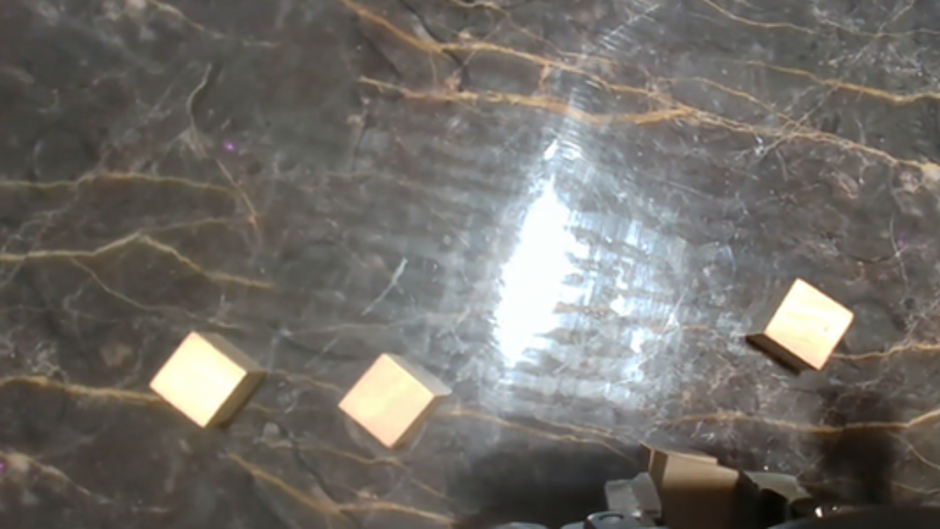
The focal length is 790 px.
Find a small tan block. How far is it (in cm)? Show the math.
Pixel: (208, 380)
Edges: (174, 353), (241, 405)
Span in the image = √((241 - 174)² + (405 - 353)²) = 85 px
Actual span ≈ 2.4 cm
Distance = focal length × actual span / span in the image = 790 × 2.4 / 85 = 22.3 cm
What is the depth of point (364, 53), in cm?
25.2
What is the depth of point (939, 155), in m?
0.257
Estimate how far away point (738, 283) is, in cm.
25.2
